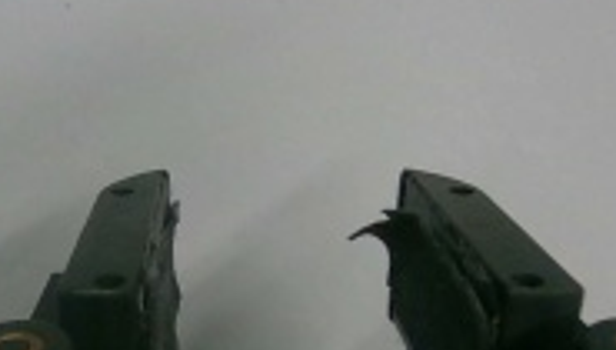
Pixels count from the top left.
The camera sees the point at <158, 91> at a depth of 139 mm.
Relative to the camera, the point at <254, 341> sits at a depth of 124 mm.
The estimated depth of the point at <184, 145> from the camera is 136 mm.
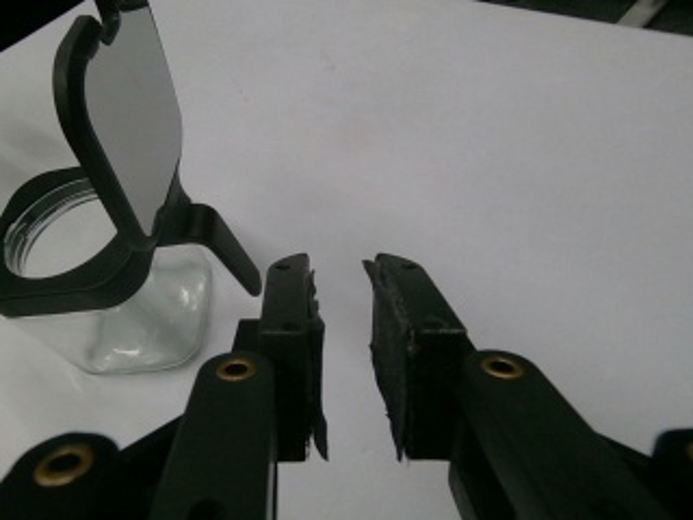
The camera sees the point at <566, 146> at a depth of 292 mm.
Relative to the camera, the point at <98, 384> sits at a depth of 234 mm.
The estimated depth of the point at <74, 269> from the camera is 172 mm.
